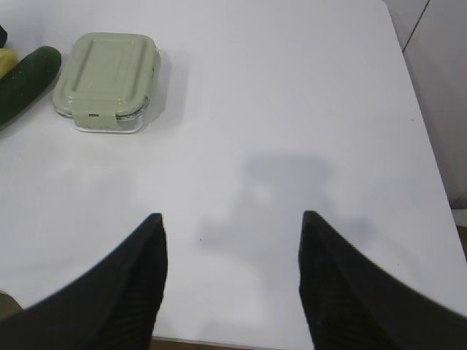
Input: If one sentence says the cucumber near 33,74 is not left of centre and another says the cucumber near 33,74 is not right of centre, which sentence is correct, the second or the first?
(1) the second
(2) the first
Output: 1
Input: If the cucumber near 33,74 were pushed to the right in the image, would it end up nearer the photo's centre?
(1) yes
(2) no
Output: 1
